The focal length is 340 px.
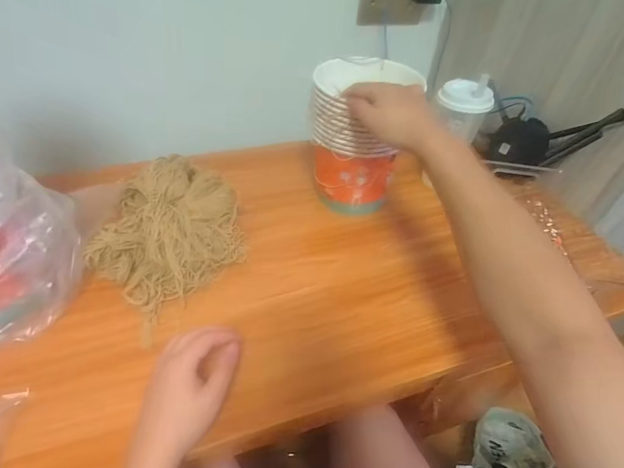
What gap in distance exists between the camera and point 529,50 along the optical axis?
661mm

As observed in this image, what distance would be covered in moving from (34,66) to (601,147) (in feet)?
3.075

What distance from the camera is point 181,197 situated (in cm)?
51.5

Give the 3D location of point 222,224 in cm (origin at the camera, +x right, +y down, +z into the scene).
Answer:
(-13.7, -1.5, 52.4)

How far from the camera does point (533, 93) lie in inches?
26.46

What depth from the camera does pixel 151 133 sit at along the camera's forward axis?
728 millimetres

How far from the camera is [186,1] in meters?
0.682

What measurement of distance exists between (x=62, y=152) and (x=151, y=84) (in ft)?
0.710

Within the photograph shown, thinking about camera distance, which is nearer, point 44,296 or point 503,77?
point 44,296

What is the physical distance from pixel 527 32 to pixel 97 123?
84.0cm

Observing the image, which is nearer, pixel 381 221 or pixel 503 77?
pixel 381 221

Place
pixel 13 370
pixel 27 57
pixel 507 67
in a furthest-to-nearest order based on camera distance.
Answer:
pixel 507 67
pixel 27 57
pixel 13 370

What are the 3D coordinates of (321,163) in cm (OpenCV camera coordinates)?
(1.6, -11.7, 57.0)

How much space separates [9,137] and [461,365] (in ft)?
2.442

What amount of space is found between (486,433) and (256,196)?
0.885 metres

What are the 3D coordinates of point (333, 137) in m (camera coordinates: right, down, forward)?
(0.031, -0.140, 0.497)

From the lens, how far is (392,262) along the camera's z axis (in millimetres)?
521

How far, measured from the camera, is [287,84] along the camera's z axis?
79.5 centimetres

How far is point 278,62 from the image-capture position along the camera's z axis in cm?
77.5

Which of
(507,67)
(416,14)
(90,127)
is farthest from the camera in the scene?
(416,14)

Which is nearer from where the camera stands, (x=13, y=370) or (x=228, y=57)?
(x=13, y=370)

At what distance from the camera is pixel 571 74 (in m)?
0.599

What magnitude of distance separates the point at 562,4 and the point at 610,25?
9.8cm
